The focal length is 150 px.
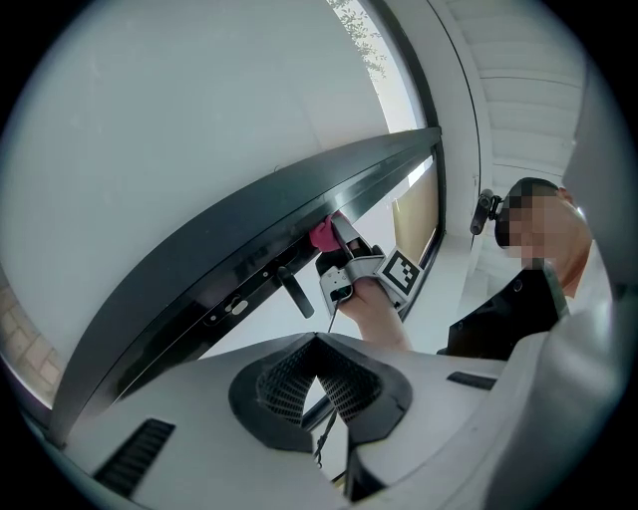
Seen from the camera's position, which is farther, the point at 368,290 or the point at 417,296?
the point at 417,296

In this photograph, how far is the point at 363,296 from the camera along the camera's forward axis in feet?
0.70

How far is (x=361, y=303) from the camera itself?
215mm

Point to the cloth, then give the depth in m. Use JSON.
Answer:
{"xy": [322, 235], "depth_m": 0.257}

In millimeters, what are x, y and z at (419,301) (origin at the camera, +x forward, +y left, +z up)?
(771, -588, -302)

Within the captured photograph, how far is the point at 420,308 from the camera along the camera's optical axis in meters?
0.75

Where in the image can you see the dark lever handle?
(296,295)

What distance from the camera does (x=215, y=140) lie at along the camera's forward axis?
0.17 meters

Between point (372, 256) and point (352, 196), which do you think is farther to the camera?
point (352, 196)

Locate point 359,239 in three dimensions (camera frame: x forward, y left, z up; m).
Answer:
(0.228, -0.062, 0.017)

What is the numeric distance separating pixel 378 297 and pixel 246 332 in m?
0.25

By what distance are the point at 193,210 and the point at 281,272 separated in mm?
158

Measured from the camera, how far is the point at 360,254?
220mm

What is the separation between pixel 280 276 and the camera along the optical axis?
0.23 meters

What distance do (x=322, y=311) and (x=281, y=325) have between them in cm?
11.2

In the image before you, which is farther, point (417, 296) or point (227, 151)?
point (417, 296)

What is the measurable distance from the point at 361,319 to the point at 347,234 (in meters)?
0.13

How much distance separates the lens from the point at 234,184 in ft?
0.65

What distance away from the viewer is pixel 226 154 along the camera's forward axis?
0.18 meters
